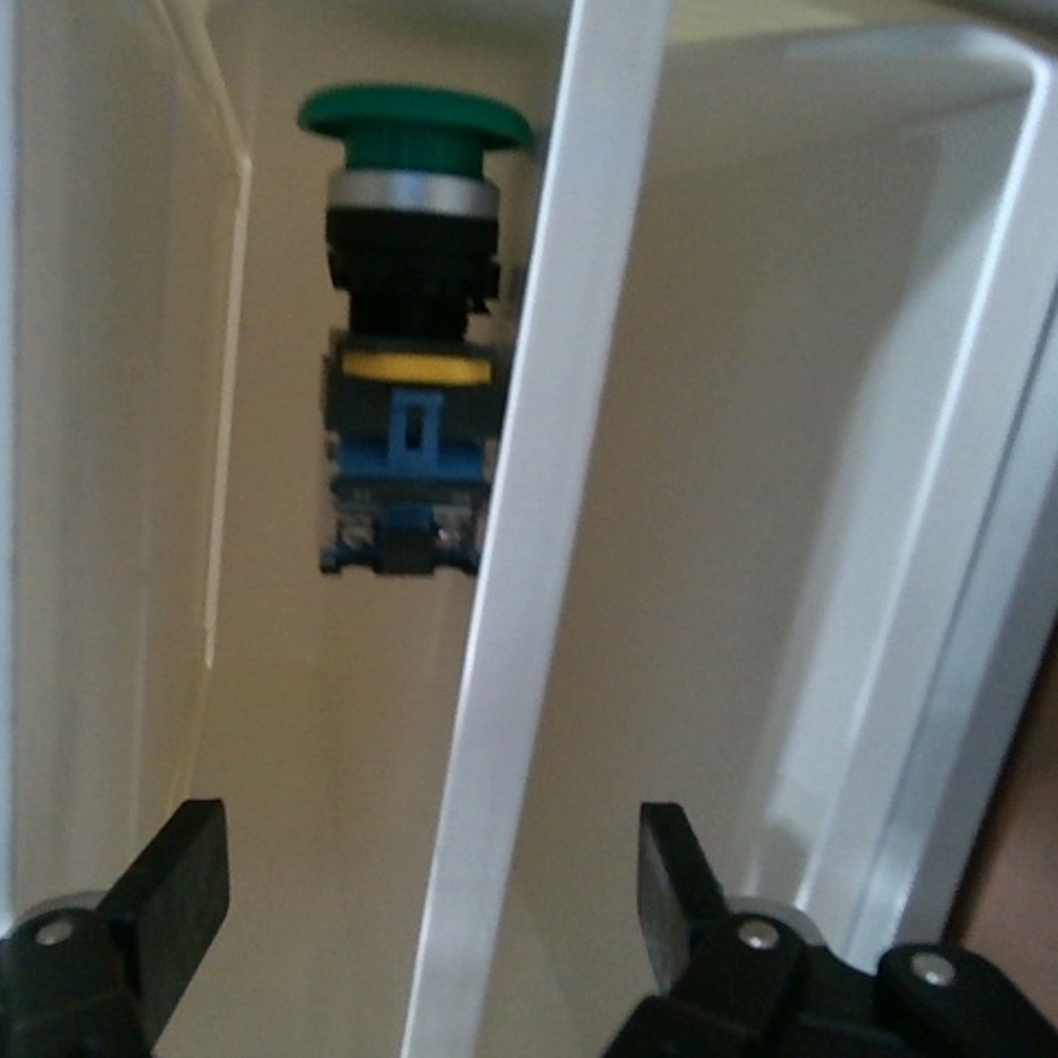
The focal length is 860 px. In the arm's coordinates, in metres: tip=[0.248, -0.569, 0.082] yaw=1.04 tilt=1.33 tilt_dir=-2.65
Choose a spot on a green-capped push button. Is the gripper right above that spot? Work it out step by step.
Green-capped push button: at (408, 329)
Spot straight below the gripper: (429, 861)
Gap right in the picture ≈ 0.062 m (measured parallel to the ground, though from here the point appears left of the landing spot)
Gap up in the picture ≈ 0.076 m
Picture right, in the arm's axes = (cos(yaw), sin(yaw)) = (cos(1.04), sin(1.04)) = (0.506, 0.862)
Picture up, in the arm's axes = (-sin(yaw), cos(yaw)) = (-0.862, 0.506)
Move = gap right · picture right + gap up · picture up = 0.062 · (0.506, 0.862) + 0.076 · (-0.862, 0.506) = (-0.034, 0.092) m
Goal = tip + move = (0.248, -0.569) + (-0.034, 0.092) = (0.214, -0.477) m
Length of the move = √((-0.034)² + 0.092²) = 0.098 m
Lined up (within 0.02 m)? 0.098 ≥ 0.02, so no
